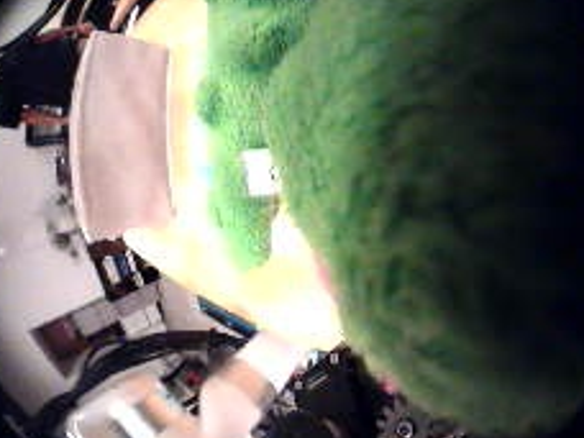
[request] Is it more than 21 cm from the camera to point (162, 147)?
[reply] Yes
[request] What's the 3D distance point (267, 285) to point (190, 162)? In cm, please.
[reply] 22.2 cm
[request] What's the distance between point (126, 300) and point (126, 236)? In cm, please.
[reply] 250.7 cm
[request] Is point (190, 162) farther from the camera than point (126, 300)?
[reply] No
[request] Straight-line distance, point (165, 295) to point (162, 147)? In cm, please.
[reply] 312.0 cm
[request] what is the distance from camera to point (165, 295) minus the distance to point (267, 285)
In cm, please.
[reply] 226.5 cm
[request] distance camera point (126, 236)
In cm, please.
[reply] 56.5 cm
[request] From where this photo was taken, how far away is point (298, 331)? In cm, please.
[reply] 26.7 cm
